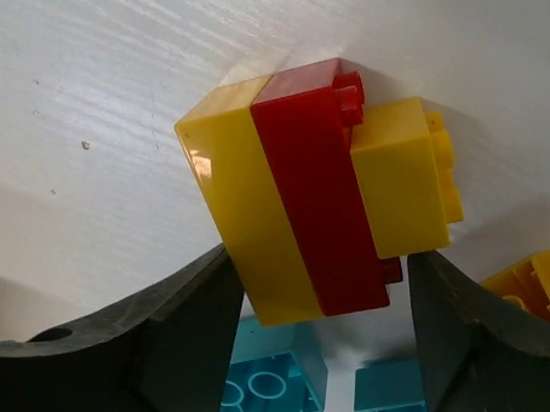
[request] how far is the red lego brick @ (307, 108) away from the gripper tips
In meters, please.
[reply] 0.057 m
